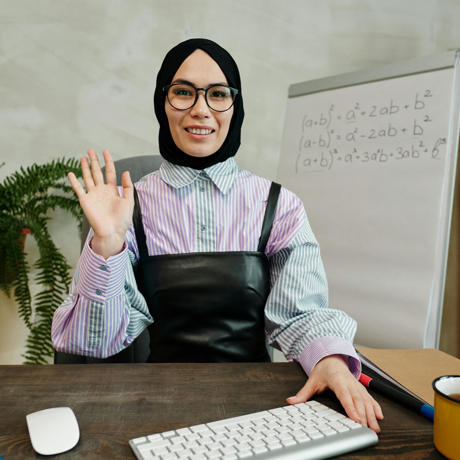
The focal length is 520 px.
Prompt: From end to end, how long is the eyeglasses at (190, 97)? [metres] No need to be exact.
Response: 0.13

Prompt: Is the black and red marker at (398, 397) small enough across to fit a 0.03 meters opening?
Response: Yes

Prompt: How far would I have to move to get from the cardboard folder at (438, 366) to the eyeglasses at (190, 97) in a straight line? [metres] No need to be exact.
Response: 0.63

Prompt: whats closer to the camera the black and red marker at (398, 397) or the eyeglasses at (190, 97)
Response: black and red marker

